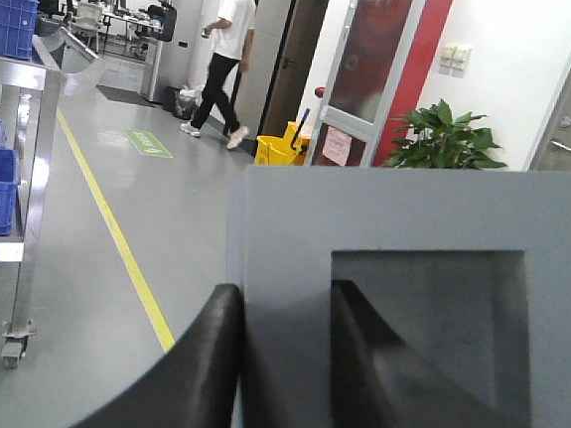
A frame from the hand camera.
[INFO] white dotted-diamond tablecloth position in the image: not in frame
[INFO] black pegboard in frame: false
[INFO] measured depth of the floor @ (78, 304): 1.85m
